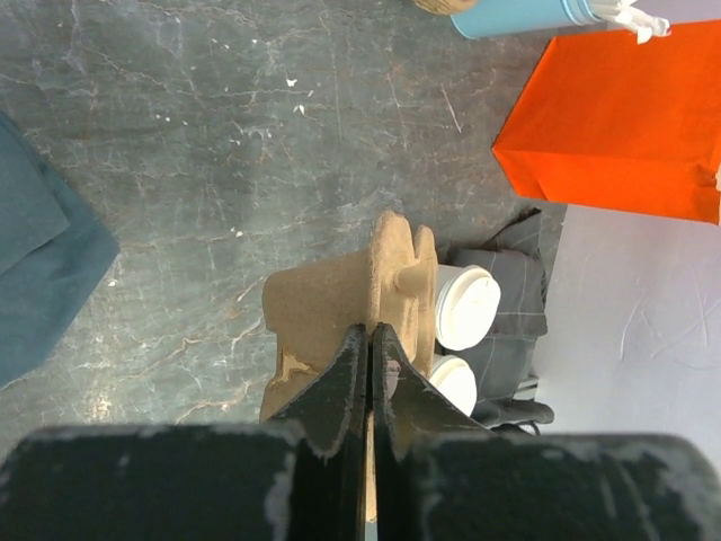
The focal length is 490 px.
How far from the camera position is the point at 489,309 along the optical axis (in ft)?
1.704

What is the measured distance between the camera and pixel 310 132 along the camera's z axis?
1.525 ft

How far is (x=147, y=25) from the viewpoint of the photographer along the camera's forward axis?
0.353 metres

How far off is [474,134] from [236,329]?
39.4cm

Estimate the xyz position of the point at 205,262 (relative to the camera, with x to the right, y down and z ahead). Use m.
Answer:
(-0.133, -0.007, 0.424)

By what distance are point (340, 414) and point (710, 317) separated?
2.772ft

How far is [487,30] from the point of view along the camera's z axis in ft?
1.817

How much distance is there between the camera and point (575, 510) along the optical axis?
0.030 m

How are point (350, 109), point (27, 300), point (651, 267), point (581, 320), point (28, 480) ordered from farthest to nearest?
point (581, 320) → point (651, 267) → point (350, 109) → point (27, 300) → point (28, 480)

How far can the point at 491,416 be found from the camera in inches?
26.96

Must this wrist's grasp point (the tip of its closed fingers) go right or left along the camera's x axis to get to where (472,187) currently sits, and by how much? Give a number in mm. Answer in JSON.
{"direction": "right", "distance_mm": 149}

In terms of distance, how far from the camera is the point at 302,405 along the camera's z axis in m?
0.087

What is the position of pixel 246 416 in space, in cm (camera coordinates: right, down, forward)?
(-11.3, 14.5, 48.7)

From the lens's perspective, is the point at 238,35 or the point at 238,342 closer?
the point at 238,35

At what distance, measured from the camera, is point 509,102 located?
2.192ft

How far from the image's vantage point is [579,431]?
864 mm

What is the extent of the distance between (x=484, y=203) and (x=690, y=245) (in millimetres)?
358

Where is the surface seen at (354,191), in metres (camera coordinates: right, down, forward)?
(-0.006, -0.084, 0.517)

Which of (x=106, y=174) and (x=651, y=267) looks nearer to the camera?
(x=106, y=174)

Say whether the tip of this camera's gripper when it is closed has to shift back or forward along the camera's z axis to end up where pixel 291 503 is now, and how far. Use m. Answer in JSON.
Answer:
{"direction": "back", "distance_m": 0.113}

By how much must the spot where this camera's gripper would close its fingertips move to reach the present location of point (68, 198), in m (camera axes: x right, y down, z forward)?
(-0.204, -0.068, 0.191)

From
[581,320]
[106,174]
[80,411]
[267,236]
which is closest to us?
[106,174]

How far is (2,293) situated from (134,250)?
0.297ft

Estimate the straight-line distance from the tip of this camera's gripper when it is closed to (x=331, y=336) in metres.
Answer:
0.019

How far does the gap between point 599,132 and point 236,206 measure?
439 millimetres

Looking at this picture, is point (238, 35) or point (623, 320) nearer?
point (238, 35)

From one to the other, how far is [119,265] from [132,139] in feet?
0.313
